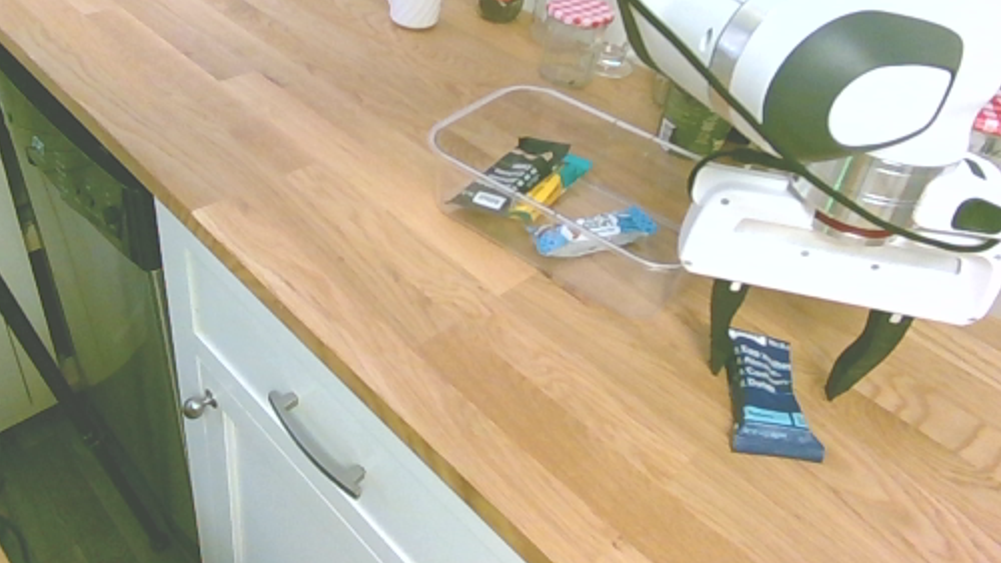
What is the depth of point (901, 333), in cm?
53.9
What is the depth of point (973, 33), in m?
0.397
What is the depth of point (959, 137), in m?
0.440
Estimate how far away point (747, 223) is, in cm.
52.3
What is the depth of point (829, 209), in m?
0.480
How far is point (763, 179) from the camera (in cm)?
51.4
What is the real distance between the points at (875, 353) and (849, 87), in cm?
26.7
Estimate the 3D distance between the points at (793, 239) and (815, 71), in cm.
17.9
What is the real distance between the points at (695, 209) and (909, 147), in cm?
13.1
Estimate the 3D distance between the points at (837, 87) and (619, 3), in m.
0.152
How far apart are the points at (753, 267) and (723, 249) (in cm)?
2.4
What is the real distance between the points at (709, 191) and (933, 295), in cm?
15.9
